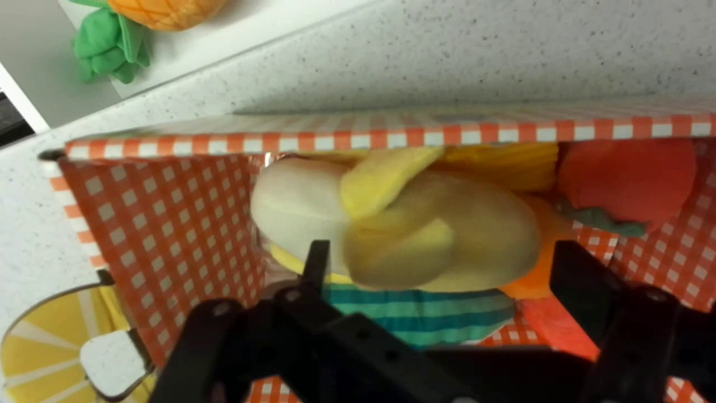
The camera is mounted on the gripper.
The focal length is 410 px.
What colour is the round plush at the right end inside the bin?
The round plush is red.
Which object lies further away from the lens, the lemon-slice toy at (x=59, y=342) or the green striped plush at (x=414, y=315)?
The green striped plush.
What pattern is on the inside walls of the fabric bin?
A checked gingham pattern
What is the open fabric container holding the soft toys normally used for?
It is normally used for storing and carrying things.
